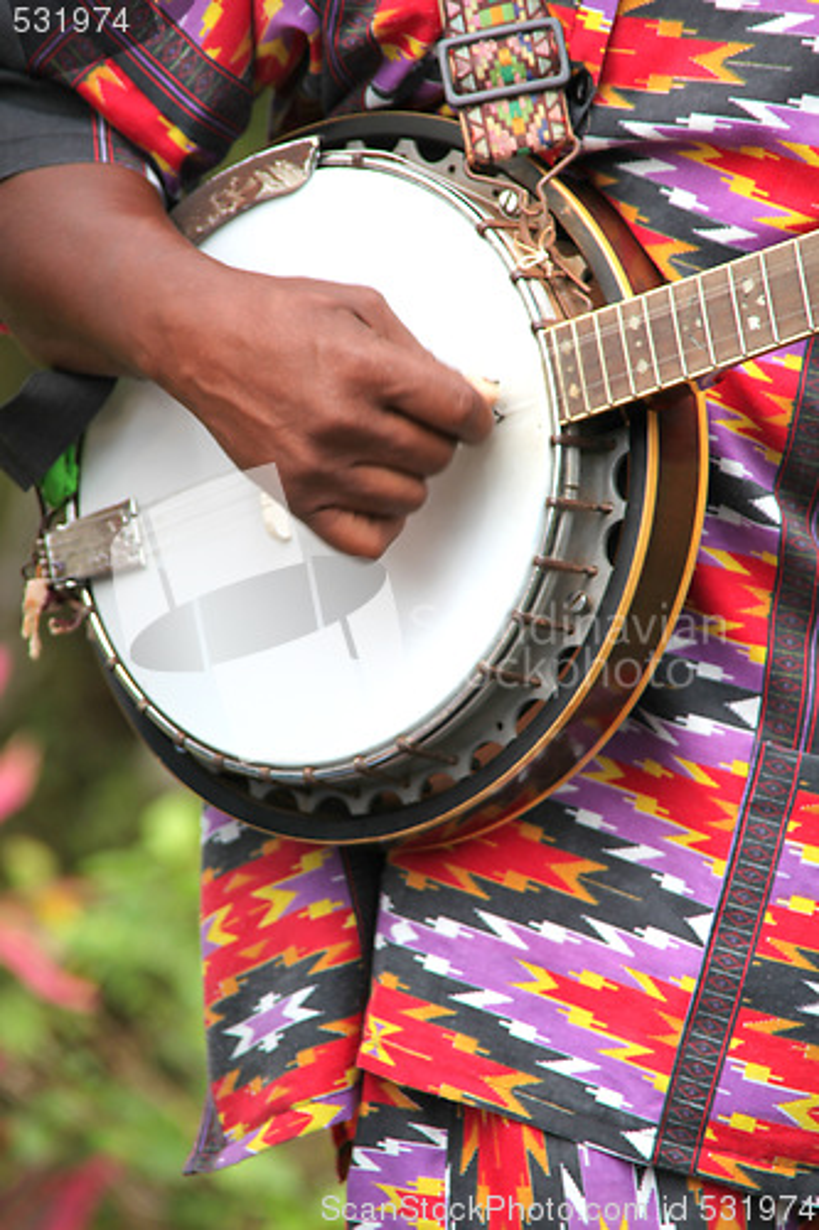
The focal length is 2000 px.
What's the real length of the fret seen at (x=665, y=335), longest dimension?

1.6 in.

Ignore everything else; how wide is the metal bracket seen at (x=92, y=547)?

1.3 in.

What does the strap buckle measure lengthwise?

2.3 in.

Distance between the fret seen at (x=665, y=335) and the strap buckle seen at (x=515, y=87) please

5.7 in.

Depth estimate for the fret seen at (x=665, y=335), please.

34.6 in.

